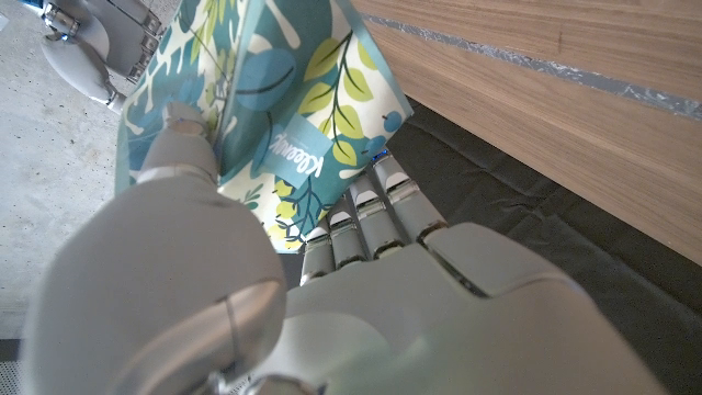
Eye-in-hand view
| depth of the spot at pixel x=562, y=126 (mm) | 321 |
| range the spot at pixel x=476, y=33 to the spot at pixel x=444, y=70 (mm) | 136 |
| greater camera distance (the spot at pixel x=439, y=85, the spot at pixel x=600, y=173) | spot at pixel x=439, y=85 |
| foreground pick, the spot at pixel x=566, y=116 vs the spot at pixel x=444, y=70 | spot at pixel x=566, y=116 |
